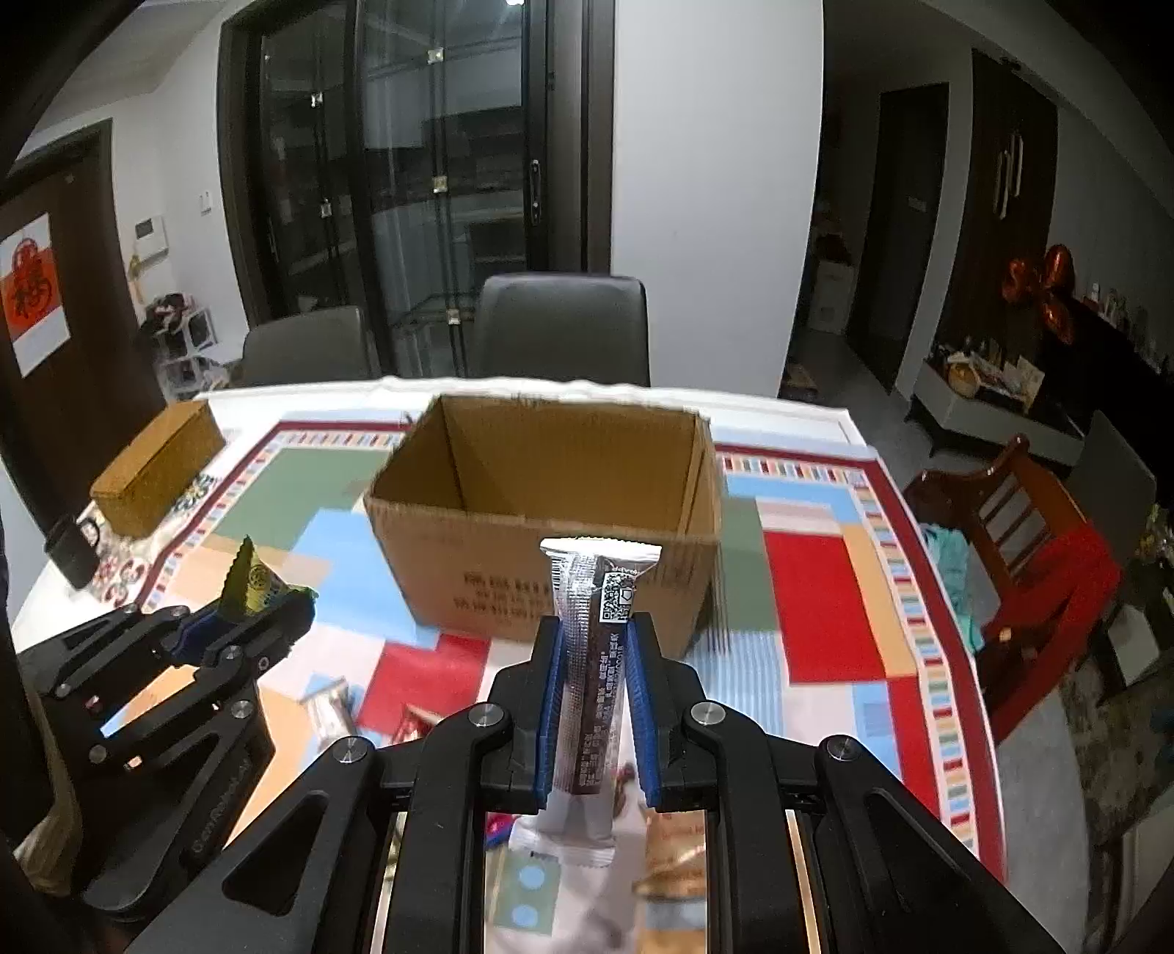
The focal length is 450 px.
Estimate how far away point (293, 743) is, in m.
0.273
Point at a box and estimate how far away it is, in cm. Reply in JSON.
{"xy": [486, 478], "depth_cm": 42.7}
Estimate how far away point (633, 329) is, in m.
0.881
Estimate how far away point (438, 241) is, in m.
1.313
